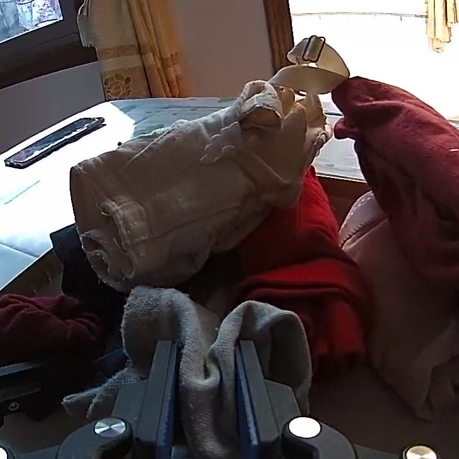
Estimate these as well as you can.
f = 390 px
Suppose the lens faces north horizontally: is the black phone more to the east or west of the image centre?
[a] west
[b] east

a

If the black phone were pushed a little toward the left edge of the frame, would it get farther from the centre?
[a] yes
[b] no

a

